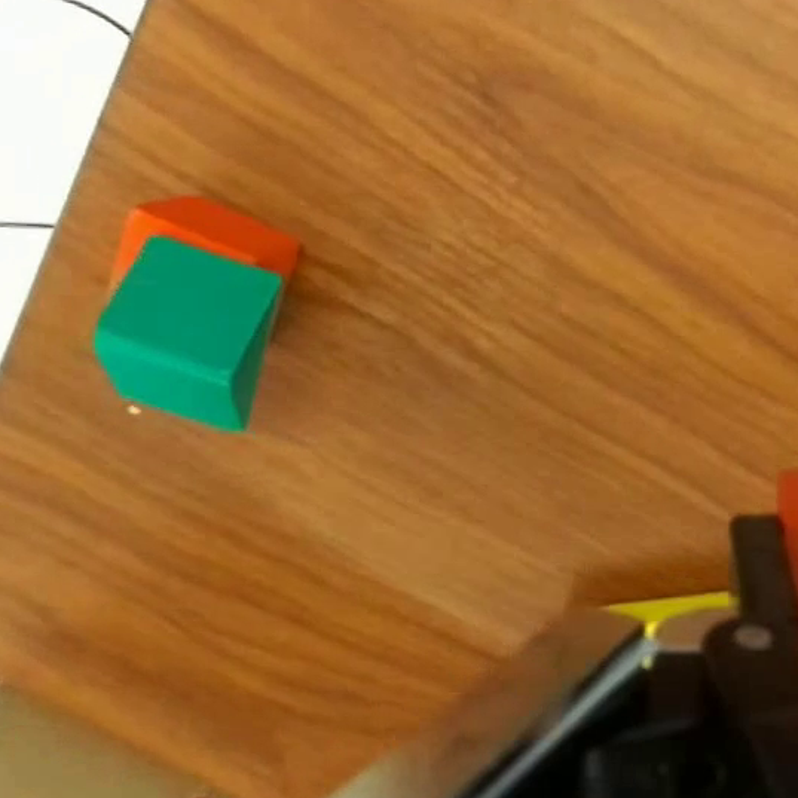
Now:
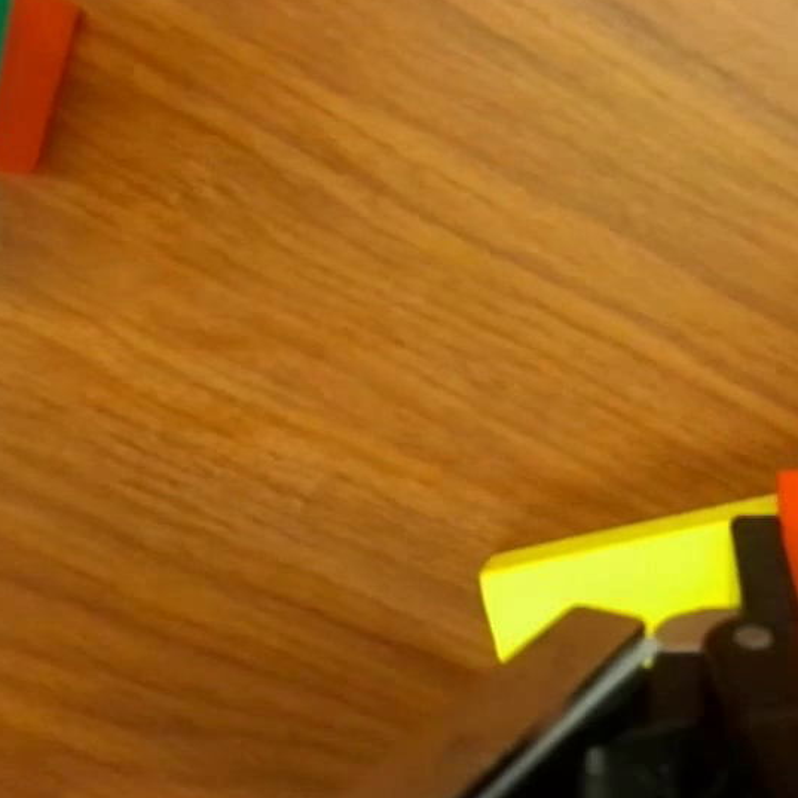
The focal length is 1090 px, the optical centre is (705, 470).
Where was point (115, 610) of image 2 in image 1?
[310, 623]
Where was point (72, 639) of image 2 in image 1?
[281, 639]
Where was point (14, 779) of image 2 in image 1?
[241, 720]
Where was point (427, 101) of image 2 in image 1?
[534, 319]
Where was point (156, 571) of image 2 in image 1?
[339, 602]
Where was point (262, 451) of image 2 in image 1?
[412, 533]
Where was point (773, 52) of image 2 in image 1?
[775, 305]
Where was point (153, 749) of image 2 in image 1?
[333, 709]
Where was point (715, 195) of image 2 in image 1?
[728, 395]
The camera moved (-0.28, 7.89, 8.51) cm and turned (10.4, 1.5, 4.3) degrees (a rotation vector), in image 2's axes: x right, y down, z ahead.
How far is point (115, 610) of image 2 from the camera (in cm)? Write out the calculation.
In image 1: (310, 623)
Lens distortion: small
Corrected for the turn = (310, 623) rotated by (-10.4, -1.5, -4.3) degrees = (279, 868)
Disparity in y = 868 - 610 = 258 px
Pixels from centre = 868 - 470 = 398 px
Depth = (focal length * move down - pixels from centre * move ahead) / disparity = (1090 * 7.89 - 398 * 8.51) / 258 = (8600.1 - 3386.98) / 258 = 5213.12 / 258 = 20.2 cm
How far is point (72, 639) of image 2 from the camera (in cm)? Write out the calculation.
In image 1: (281, 639)
Lens distortion: small
Corrected for the turn = (281, 639) rotated by (-10.4, -1.5, -4.3) degrees = (248, 888)
Disparity in y = 888 - 639 = 249 px
Pixels from centre = 888 - 470 = 418 px
Depth = (focal length * move down - pixels from centre * move ahead) / disparity = (1090 * 7.89 - 418 * 8.51) / 249 = (8600.1 - 3557.18) / 249 = 5042.92 / 249 = 20.3 cm
